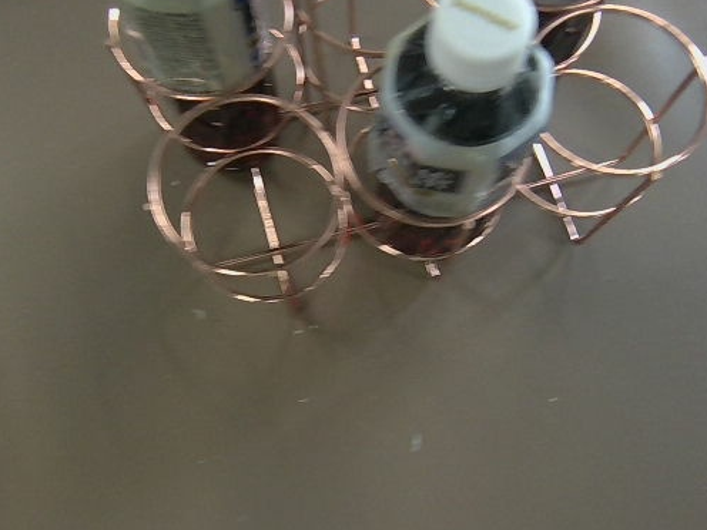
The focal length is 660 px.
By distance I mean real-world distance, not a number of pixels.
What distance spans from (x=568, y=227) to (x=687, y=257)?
0.239 ft

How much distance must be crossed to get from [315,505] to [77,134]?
0.277 metres

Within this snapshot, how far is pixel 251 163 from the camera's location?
41.8 centimetres

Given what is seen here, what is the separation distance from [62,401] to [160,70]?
21.3cm

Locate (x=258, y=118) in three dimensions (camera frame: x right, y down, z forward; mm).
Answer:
(-54, -84, 381)

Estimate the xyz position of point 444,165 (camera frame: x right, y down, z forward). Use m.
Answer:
(0.037, -0.040, 0.272)

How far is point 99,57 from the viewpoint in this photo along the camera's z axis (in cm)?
43.0

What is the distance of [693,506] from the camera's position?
0.387m

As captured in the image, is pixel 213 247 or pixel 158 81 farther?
pixel 213 247

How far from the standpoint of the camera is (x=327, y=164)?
417mm

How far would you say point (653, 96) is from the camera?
0.418 meters

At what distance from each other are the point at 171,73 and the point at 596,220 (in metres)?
0.260

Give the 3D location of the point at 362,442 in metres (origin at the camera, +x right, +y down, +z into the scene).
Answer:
(0.006, 0.106, 0.395)

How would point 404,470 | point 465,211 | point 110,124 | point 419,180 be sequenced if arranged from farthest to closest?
point 110,124 > point 404,470 > point 465,211 > point 419,180

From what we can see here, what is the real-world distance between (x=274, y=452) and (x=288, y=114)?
206 millimetres

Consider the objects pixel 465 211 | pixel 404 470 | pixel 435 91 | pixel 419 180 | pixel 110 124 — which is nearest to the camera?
pixel 435 91

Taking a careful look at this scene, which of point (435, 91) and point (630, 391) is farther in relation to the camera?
point (630, 391)

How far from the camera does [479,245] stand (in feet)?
1.342

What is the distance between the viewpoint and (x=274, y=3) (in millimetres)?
432

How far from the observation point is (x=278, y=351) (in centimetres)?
40.3

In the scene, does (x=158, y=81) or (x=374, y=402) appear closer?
(x=158, y=81)

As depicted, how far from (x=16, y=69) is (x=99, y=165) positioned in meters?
0.088

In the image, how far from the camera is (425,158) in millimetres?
272
